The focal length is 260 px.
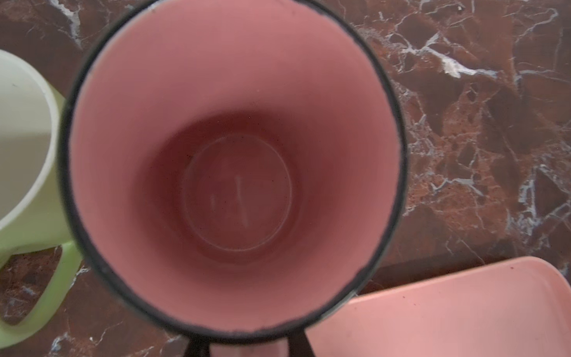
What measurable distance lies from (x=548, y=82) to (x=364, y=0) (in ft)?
0.73

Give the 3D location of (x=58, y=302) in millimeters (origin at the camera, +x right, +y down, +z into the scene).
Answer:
(-120, 61, 129)

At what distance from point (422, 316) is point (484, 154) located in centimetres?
16.0

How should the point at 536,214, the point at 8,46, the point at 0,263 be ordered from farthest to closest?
the point at 536,214, the point at 8,46, the point at 0,263

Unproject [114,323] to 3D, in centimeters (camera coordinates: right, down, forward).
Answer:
(-11.9, 9.4, 17.4)

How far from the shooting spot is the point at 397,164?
6.6cm

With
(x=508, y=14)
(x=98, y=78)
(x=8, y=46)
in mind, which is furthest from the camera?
(x=508, y=14)

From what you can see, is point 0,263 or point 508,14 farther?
point 508,14

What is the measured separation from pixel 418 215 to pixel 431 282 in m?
0.05

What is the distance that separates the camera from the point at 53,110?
0.322 ft

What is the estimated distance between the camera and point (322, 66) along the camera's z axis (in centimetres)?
7.8

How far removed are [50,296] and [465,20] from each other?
442 mm

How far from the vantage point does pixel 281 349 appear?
0.07 meters

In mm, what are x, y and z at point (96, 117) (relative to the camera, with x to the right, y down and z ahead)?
(-45, -14, 58)

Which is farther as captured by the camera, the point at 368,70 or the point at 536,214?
the point at 536,214

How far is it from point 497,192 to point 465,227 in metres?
0.05

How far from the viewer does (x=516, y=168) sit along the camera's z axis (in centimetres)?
28.4

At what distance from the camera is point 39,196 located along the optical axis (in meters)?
0.09

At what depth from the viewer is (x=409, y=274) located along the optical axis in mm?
233

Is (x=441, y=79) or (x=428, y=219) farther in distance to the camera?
(x=441, y=79)

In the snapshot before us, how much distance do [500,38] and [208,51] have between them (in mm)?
380

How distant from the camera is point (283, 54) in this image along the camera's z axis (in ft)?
0.27

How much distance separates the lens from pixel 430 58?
29.1cm
